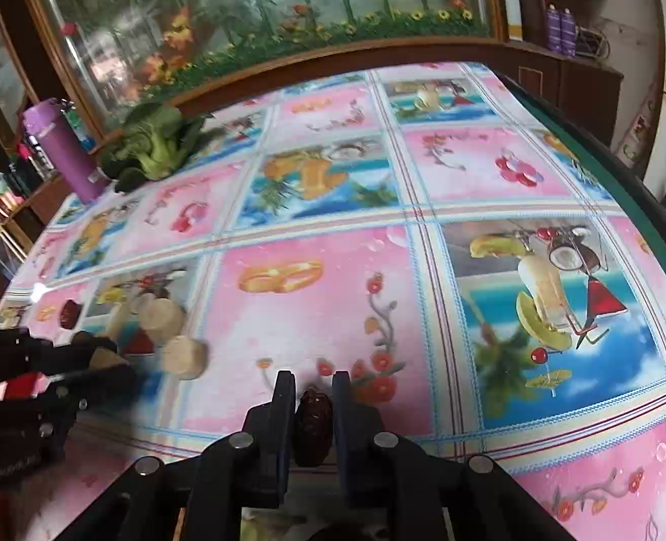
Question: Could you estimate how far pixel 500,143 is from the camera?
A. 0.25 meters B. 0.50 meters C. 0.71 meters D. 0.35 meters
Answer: A

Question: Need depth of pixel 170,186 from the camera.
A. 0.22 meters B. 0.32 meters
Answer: B

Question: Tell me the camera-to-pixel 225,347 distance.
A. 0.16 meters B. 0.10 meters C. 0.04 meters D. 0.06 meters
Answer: A

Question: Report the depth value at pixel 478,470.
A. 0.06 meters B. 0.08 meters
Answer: A

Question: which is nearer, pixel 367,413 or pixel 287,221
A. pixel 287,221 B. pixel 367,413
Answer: B

